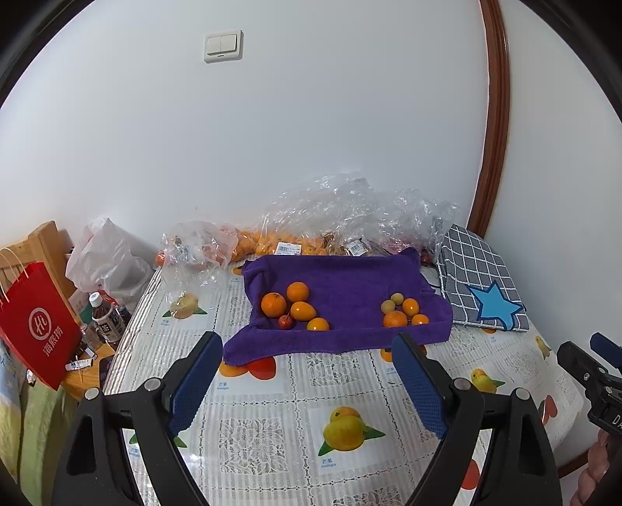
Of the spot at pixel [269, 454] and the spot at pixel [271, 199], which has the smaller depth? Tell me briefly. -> The spot at pixel [269, 454] is nearer the lens.
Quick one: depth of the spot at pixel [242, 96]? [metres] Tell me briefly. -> It's roughly 0.441 m from the lens.
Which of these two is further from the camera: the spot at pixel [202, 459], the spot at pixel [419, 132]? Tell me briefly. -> The spot at pixel [419, 132] is further.
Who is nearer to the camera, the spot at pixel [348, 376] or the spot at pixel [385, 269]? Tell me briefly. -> The spot at pixel [348, 376], by the look of it.
